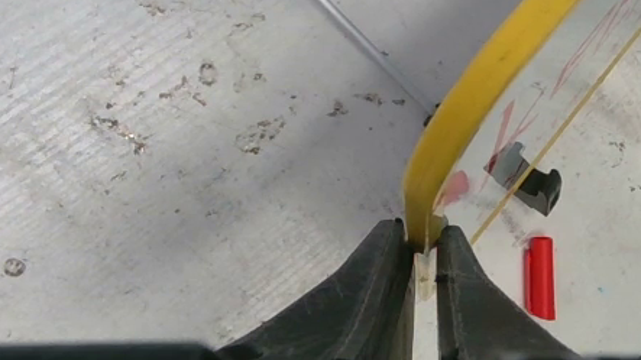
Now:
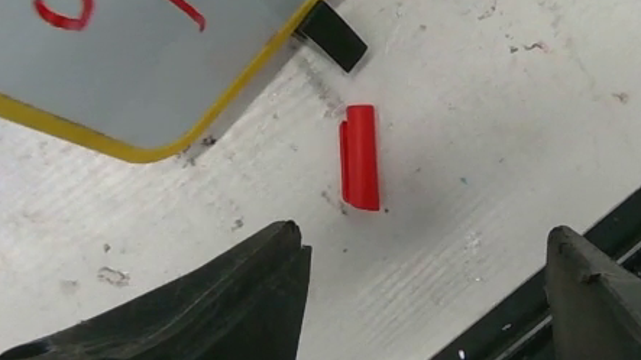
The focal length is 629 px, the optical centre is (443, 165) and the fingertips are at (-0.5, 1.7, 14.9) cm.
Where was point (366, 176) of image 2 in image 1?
[550, 294]
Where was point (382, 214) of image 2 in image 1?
[554, 322]
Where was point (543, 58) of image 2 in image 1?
out of view
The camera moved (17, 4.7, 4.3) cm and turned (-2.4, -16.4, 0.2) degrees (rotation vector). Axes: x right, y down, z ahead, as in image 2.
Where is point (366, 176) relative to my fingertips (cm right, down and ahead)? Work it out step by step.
Same point in image 1: (550, 294)
Lens distortion: small
Without the rotation = (550, 294) rotated by (2.4, 16.4, -0.2) degrees = (749, 277)
Disparity in x = 749 - 366 = 383 px
Pixels from centre = 749 - 443 = 306 px
Depth = (focal length × move right - pixels from centre × move ahead) / disparity = (629 × 17 - 306 × 4.3) / 383 = (10693 - 1315.8) / 383 = 9377.2 / 383 = 24.5 cm
Right of the camera = (x - centre x) × depth / focal length = (366 - 443) × 24.5 / 629 = -3.0 cm
Down from the camera = (y - centre y) × depth / focal length = (176 - 165) × 24.5 / 629 = 0.4 cm
From the fingertips = (right, down, depth) - fingertips = (-3.0, 0.4, 24.5) - (-0.5, 1.7, 14.9) = (-2.5, -1.3, 9.6) cm
Is that point where the fingertips would close? no
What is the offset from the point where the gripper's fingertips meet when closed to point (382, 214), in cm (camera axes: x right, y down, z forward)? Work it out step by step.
Same point in image 1: (554, 322)
Lens distortion: small
Without the rotation = (554, 322) rotated by (2.4, 16.4, -0.2) degrees = (754, 307)
Disparity in x = 754 - 382 = 372 px
Pixels from centre = 754 - 443 = 311 px
Depth = (focal length × move right - pixels from centre × move ahead) / disparity = (629 × 17 - 311 × 4.3) / 372 = (10693 - 1337.3) / 372 = 9355.7 / 372 = 25.1 cm
Right of the camera = (x - centre x) × depth / focal length = (382 - 443) × 25.1 / 629 = -2.4 cm
Down from the camera = (y - centre y) × depth / focal length = (214 - 165) × 25.1 / 629 = 2.0 cm
From the fingertips = (right, down, depth) - fingertips = (-2.4, 2.0, 25.1) - (-0.5, 1.7, 14.9) = (-1.9, 0.3, 10.2) cm
Is that point where the fingertips would close? no
